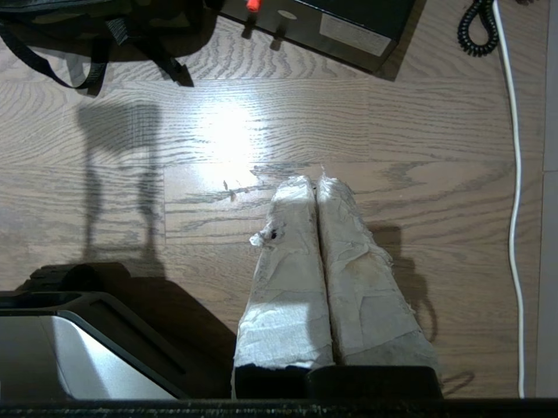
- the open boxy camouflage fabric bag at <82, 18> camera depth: 45.6 cm
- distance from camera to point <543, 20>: 57.2 cm
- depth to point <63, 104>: 60.2 cm
